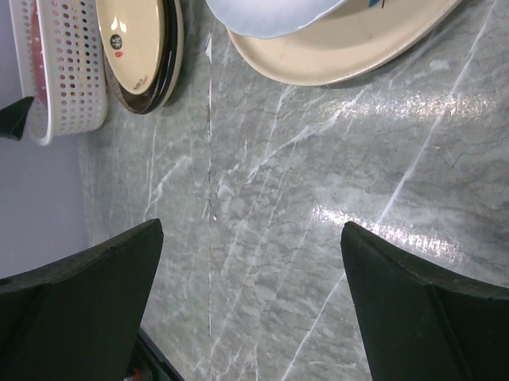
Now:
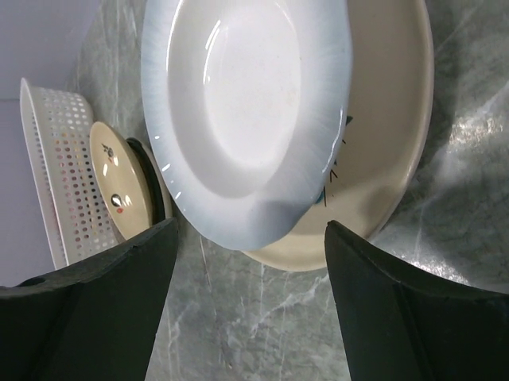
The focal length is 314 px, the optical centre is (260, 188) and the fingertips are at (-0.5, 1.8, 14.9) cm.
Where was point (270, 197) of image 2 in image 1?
out of view
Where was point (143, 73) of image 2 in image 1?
out of view
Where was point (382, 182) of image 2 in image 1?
out of view
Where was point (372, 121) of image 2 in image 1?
out of view
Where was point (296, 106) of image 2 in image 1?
out of view
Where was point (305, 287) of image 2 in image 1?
[325, 116]
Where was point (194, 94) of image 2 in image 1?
out of view
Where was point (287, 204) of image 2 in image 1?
out of view
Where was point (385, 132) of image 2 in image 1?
out of view
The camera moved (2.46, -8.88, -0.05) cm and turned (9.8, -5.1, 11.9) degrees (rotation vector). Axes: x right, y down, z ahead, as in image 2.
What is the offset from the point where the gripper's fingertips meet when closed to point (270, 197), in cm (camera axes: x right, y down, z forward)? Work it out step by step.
Same point in image 1: out of view, so can't triangulate
Depth ≈ 15.3 cm
Right of the camera = (x - centre x) × depth / focal length = (270 - 260) × 15.3 / 314 = 0.5 cm
Down from the camera = (y - centre y) × depth / focal length = (197 - 188) × 15.3 / 314 = 0.4 cm
Offset = (right, down, depth) - fingertips = (0.5, 0.4, 15.3) - (-0.5, 1.8, 14.9) = (1.0, -1.4, 0.4) cm
Between the fingers? maybe
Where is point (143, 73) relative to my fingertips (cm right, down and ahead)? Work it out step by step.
Same point in image 1: out of view, so can't triangulate
Depth ≈ 23.0 cm
Right of the camera ≈ -8.7 cm
Down from the camera ≈ -8.6 cm
Offset = (right, down, depth) - fingertips = (-8.7, -8.6, 23.0) - (-0.5, 1.8, 14.9) = (-8.2, -10.4, 8.1) cm
Between the fingers? no
